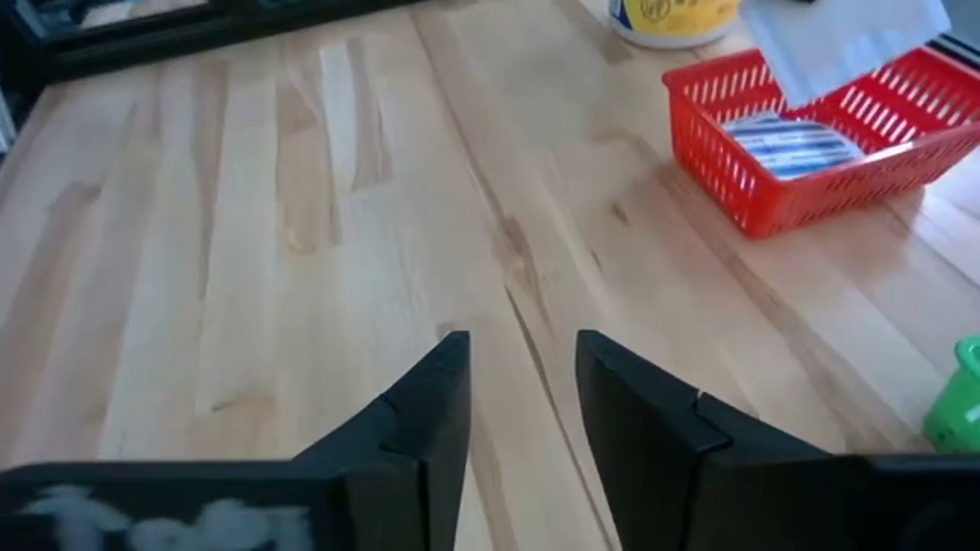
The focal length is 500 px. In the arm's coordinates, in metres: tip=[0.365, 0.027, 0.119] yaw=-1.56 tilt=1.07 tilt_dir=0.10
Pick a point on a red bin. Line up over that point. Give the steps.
Red bin: pixel (829, 138)
Where the gripper would land: (560, 518)
Offset right in the image ≈ 0.193 m
Offset up in the image ≈ 0.220 m
Image right, in the arm's axes = (cos(yaw), sin(yaw)) = (cos(-1.56), sin(-1.56)) = (0.011, -1.000)
Image up, in the arm's axes = (-sin(yaw), cos(yaw)) = (1.000, 0.011)
Move = offset right · image right + offset up · image up = 0.193 · (0.011, -1.000) + 0.220 · (1.000, 0.011) = (0.222, -0.191) m
New position = tip + move = (0.365, 0.027) + (0.222, -0.191) = (0.587, -0.164) m
Distance to move = √(0.222² + (-0.191)²) = 0.293 m
Lined up to begin with (within 0.02 m)? 0.293 ≥ 0.02, so no
